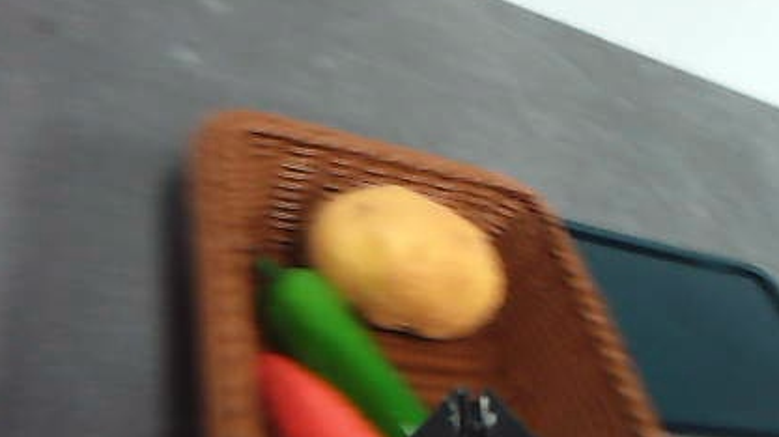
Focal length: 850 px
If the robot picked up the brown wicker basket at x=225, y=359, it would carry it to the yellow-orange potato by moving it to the right in the frame.
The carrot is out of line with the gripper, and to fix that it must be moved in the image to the right.
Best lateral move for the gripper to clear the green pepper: right.
